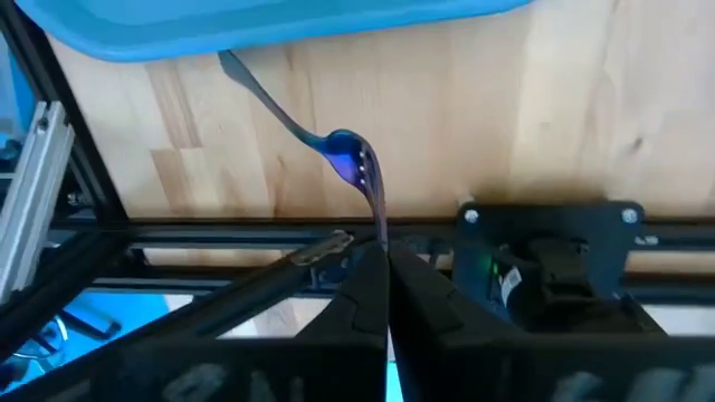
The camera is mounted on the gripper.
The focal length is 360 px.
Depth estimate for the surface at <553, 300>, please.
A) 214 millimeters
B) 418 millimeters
A)
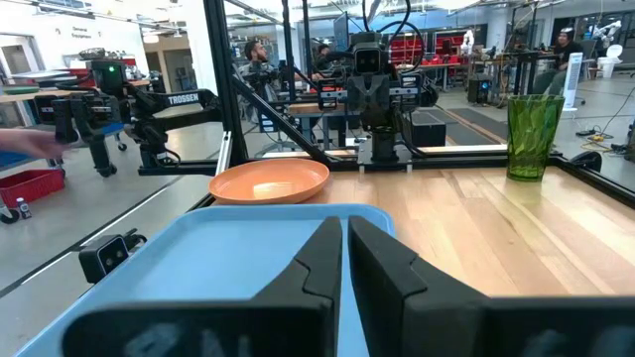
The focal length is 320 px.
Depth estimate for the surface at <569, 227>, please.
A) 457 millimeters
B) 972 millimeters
A)
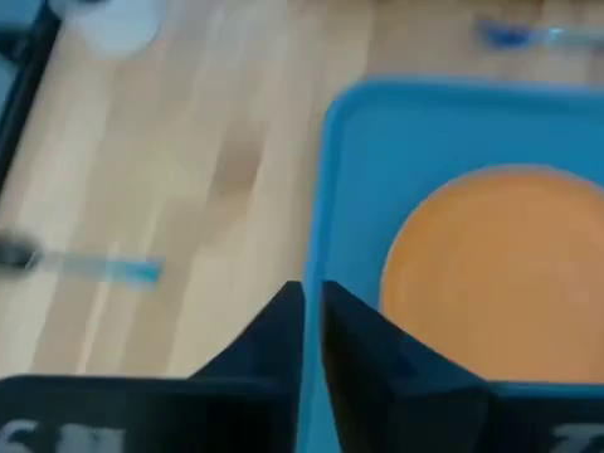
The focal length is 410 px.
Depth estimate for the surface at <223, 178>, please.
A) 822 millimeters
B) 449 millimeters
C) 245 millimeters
B)
